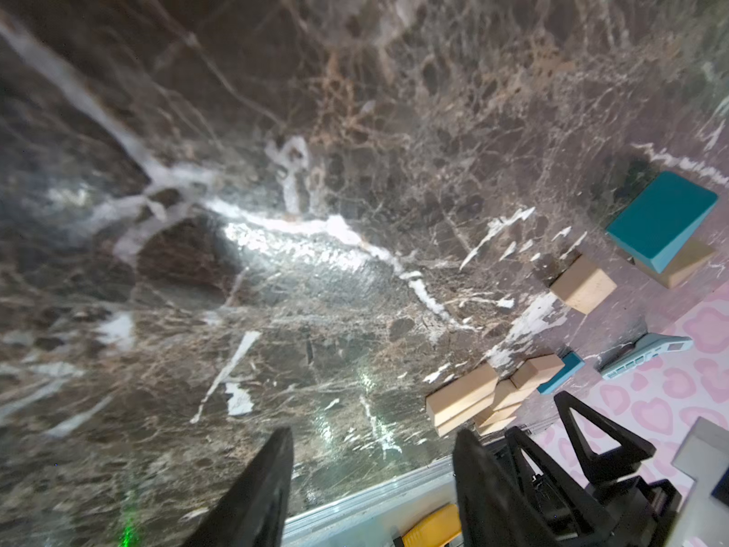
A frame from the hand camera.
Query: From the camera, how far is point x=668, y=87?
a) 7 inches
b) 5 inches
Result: b)
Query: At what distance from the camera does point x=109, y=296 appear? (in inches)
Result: 3 inches
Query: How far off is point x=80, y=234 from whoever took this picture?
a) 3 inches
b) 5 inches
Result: a)
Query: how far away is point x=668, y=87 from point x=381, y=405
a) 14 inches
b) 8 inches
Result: b)
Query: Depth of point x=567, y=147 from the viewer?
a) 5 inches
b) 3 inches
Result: a)
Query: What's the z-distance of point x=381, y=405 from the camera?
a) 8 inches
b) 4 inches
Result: a)
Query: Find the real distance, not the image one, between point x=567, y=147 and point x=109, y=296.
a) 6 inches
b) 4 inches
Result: a)
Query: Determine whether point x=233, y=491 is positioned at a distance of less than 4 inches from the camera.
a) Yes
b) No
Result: a)
